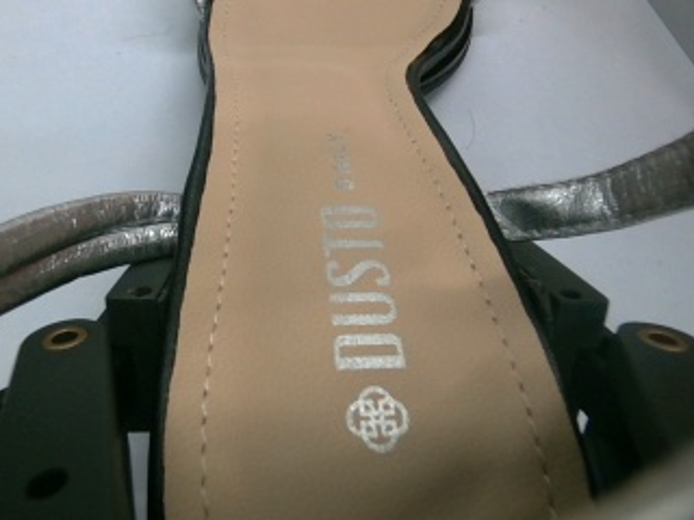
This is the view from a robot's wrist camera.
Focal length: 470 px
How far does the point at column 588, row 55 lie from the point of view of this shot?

16.8 centimetres

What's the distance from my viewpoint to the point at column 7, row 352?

10.1 centimetres

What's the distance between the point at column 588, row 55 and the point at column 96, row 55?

16.4 centimetres

